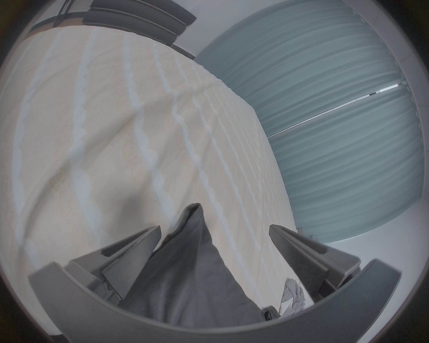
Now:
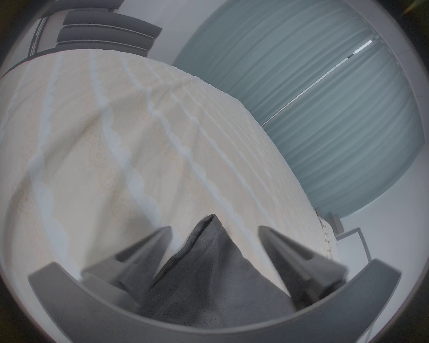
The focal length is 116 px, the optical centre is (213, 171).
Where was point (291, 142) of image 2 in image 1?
[291, 160]
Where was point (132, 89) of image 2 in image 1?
[161, 89]
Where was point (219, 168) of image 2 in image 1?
[219, 177]
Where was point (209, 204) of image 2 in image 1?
[206, 205]
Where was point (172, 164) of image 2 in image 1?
[185, 169]
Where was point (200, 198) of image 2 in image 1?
[200, 199]
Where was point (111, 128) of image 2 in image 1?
[142, 130]
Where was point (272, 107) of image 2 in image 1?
[283, 123]
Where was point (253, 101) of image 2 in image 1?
[266, 112]
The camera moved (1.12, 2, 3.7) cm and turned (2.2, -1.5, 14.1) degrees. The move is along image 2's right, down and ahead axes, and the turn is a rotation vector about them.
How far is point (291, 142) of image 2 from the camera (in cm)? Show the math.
Match in image 1: (291, 160)
Lens distortion: too large to triangulate
Depth by eye ≈ 108.9 cm
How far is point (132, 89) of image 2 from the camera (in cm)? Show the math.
Match in image 1: (161, 89)
Lens distortion: too large to triangulate
Depth by eye ≈ 13.5 cm
